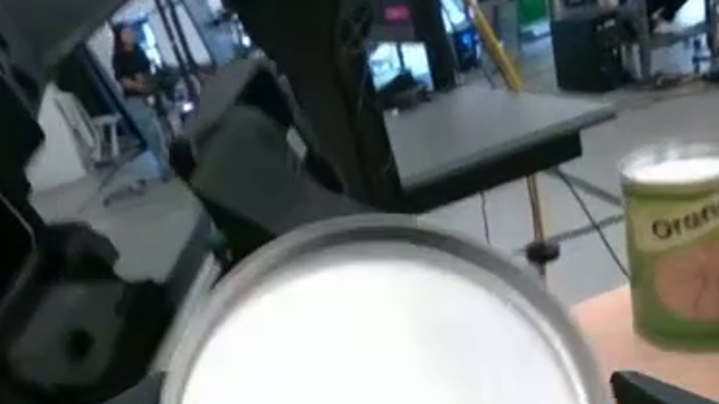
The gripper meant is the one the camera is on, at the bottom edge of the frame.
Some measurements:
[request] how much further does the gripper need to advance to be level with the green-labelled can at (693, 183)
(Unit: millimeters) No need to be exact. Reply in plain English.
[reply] Approx. 196 mm.
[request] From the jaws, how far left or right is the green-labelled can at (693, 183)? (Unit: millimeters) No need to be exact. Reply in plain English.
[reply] 151 mm to the right or so.
